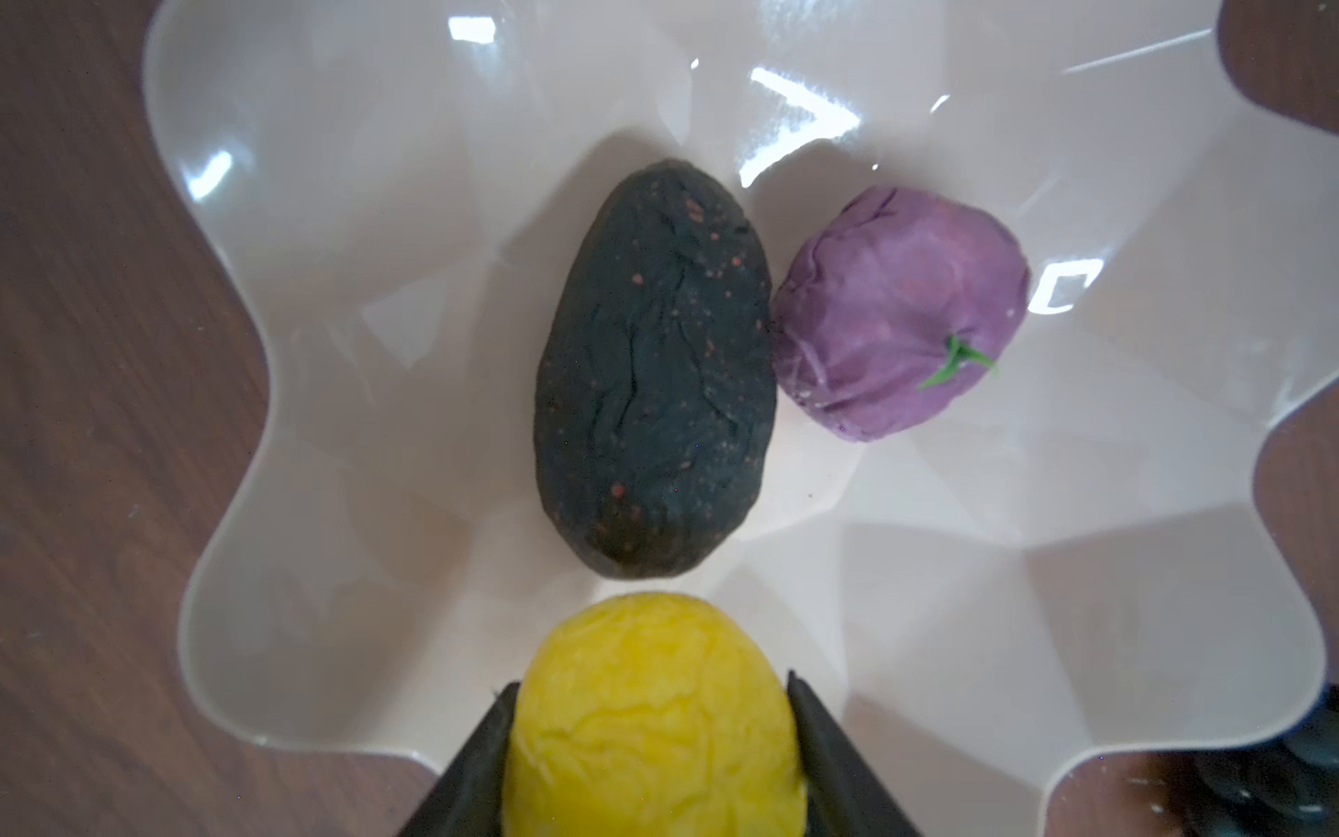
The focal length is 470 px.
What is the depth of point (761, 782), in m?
0.073
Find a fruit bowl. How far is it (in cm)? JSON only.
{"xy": [1020, 585], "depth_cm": 13.1}
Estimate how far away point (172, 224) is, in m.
0.129
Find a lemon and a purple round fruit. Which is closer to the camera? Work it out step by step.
Lemon: pixel (653, 727), depth: about 7.2 cm
Purple round fruit: pixel (899, 306), depth: about 9.9 cm
Depths: 7.2 < 9.9
Closer to the camera: lemon
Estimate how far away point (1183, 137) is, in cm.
11.9
